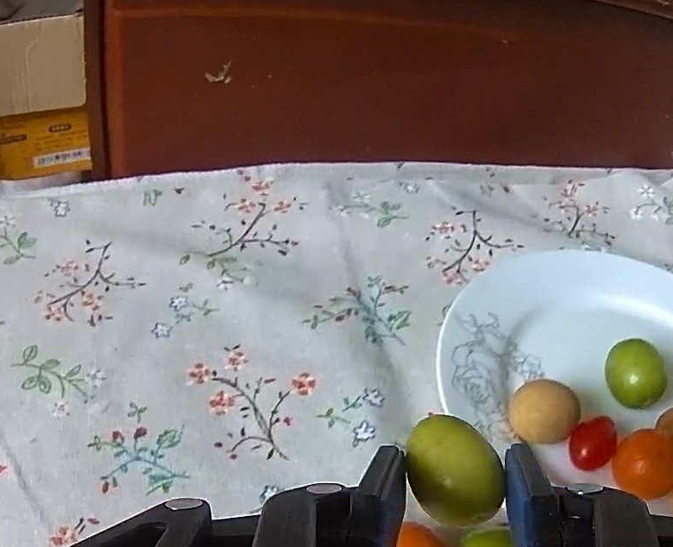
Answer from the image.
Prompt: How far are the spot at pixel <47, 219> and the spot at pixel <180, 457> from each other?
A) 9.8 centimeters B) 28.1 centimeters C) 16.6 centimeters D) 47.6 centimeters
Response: C

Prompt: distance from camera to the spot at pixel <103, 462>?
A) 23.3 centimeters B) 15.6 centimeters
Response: A

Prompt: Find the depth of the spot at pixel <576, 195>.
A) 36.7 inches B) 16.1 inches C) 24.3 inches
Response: B

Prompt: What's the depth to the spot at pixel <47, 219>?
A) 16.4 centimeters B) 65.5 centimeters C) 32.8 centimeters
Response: C

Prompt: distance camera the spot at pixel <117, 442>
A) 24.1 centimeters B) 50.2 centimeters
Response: A

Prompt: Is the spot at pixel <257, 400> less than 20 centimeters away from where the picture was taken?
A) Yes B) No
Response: B

